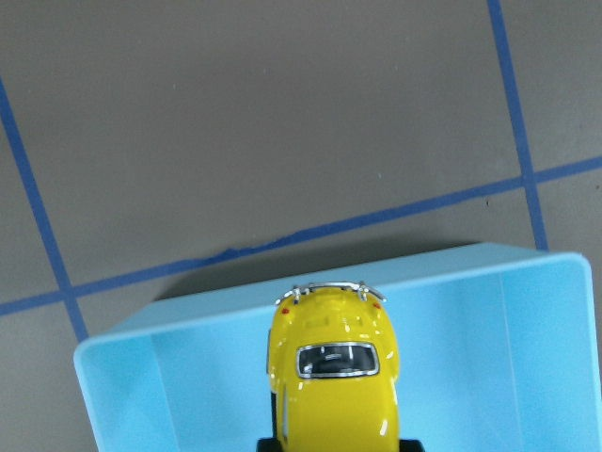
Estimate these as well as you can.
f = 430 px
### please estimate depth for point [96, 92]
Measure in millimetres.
341 mm.

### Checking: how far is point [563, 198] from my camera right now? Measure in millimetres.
362 mm.

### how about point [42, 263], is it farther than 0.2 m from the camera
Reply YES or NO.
YES.

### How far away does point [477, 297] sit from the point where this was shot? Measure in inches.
14.6 in.

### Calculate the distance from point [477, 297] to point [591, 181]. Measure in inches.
5.3 in.

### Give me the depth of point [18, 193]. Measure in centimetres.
34.9 cm.

